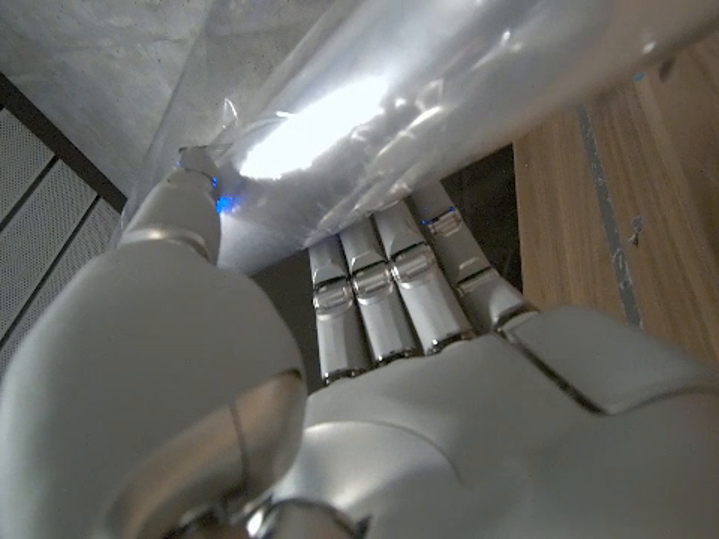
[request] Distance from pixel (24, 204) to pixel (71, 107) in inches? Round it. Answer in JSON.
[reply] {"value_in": 14}
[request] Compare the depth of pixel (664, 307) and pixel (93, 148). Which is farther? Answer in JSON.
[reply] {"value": "pixel (93, 148)"}
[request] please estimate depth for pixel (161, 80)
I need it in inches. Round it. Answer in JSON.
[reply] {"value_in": 39}
